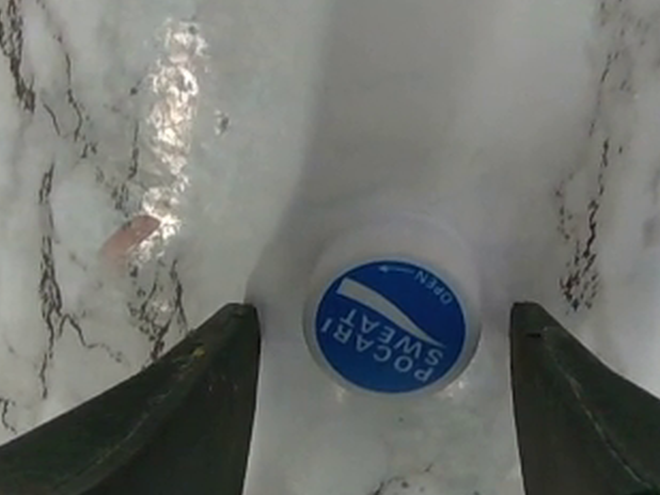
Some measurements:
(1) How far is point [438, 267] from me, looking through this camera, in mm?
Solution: It's 134 millimetres away.
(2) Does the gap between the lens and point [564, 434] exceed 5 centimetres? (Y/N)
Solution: Y
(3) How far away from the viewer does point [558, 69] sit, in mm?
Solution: Looks like 131 millimetres.
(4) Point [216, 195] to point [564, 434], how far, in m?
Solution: About 0.078 metres.
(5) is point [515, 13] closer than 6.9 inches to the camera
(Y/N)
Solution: Y
